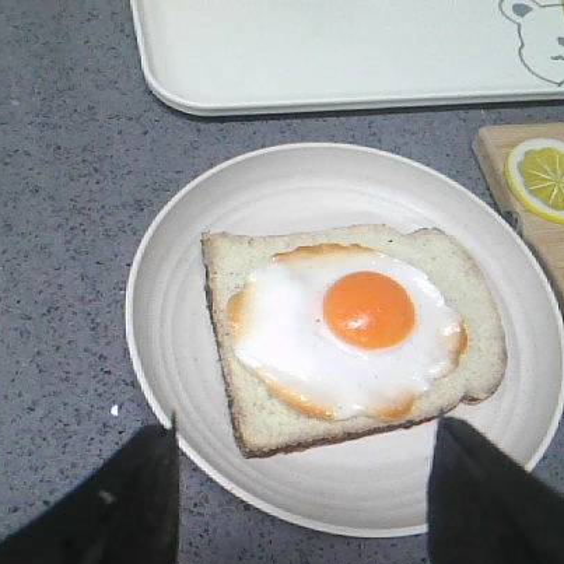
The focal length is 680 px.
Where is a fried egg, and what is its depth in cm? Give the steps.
Pixel: (346, 329)
Edge pixels: (273, 256), (413, 400)
Span in pixels = √((413 − 273)² + (400 − 256)²) = 201 px
Real span ≈ 9.0 cm
Distance = focal length × real span ÷ span in pixels = 680 × 9.0 ÷ 201 = 30.4 cm
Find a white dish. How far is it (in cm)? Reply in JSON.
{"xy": [358, 489], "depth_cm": 28.5}
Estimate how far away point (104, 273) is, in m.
0.323
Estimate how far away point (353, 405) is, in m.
0.285
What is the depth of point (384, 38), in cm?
44.6
